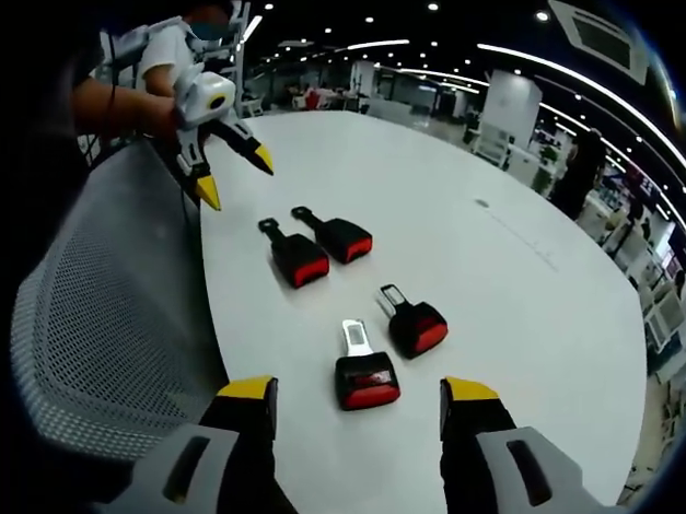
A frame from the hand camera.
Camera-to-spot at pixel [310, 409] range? about 171 millimetres
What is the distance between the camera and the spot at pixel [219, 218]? about 374 millimetres
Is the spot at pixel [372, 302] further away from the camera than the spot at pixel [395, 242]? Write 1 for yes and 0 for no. 0
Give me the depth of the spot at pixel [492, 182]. about 714 millimetres
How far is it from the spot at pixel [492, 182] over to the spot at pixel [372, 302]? about 771 millimetres
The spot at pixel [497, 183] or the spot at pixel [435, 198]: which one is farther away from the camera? the spot at pixel [497, 183]
